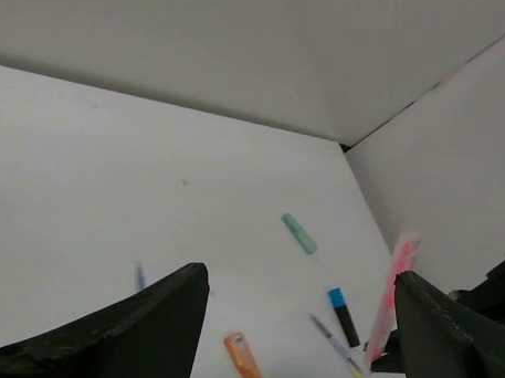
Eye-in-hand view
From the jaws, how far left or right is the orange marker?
left 97mm
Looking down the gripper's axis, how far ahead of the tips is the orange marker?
approximately 152mm
